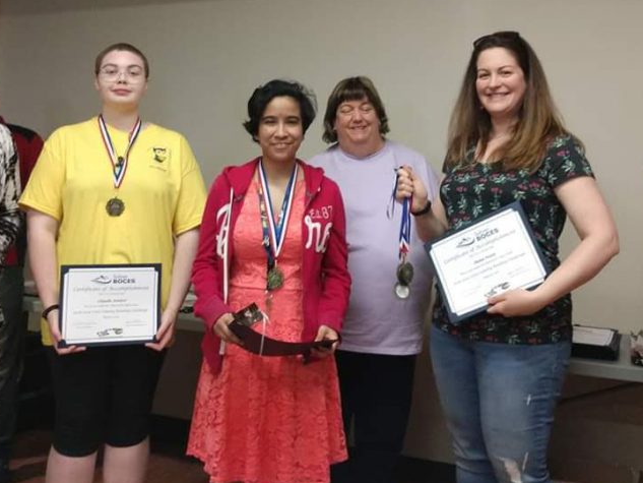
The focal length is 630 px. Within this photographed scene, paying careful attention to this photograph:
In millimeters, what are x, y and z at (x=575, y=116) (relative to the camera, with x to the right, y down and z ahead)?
(1089, -536, 2743)

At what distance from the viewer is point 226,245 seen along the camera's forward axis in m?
1.72

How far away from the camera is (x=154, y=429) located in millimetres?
3390

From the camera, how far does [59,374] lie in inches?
69.2

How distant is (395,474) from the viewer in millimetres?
2960

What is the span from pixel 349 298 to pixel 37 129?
269cm

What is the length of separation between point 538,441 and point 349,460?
89 centimetres

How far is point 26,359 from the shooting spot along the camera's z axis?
11.5 ft

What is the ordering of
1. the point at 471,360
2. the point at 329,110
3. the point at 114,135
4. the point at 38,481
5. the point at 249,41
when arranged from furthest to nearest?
the point at 249,41 > the point at 38,481 > the point at 329,110 > the point at 114,135 > the point at 471,360

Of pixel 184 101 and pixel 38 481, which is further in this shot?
pixel 184 101

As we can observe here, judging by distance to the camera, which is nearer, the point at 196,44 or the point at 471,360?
the point at 471,360

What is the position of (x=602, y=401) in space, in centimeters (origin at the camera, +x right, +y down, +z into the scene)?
(120, 68, 271)

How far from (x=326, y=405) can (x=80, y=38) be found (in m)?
2.94

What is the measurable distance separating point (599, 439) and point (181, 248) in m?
1.98

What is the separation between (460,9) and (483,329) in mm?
1895

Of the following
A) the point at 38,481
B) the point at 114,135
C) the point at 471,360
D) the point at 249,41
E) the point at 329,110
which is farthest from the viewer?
the point at 249,41

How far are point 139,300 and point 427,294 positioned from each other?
919 millimetres

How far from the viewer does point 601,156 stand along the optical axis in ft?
8.87

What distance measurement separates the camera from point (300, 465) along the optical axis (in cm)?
170

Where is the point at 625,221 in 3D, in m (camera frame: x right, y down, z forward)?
(1.27, -0.08, 2.67)

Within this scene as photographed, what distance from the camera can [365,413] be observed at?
206 cm

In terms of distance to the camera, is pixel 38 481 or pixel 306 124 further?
pixel 38 481

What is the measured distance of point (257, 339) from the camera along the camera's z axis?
5.28 feet
